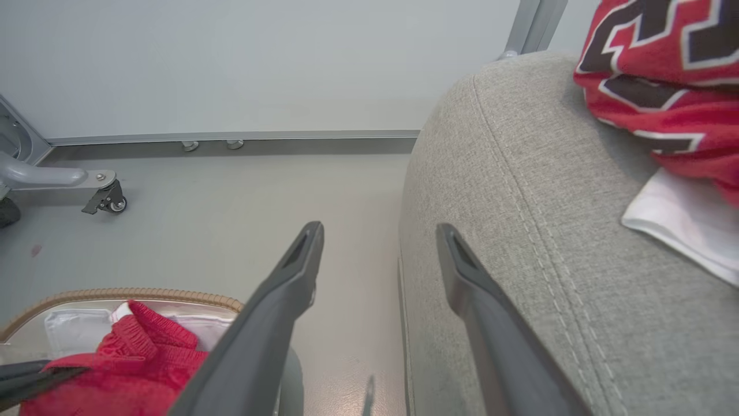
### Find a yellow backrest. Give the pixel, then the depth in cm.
I can't answer that: there isn't a yellow backrest in the photo.

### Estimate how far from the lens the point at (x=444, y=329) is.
16.7cm

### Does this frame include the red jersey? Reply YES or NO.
YES

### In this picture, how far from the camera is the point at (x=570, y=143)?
15.3cm

